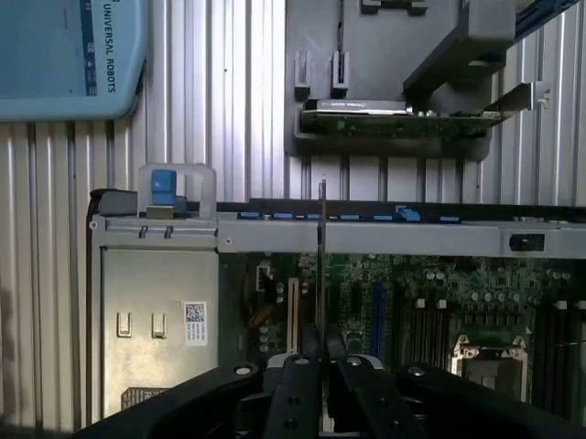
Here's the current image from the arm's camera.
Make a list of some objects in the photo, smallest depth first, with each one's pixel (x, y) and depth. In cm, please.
green circuit board: [329, 123]; 30.5 cm
green circuit board: [398, 310]; 35.3 cm

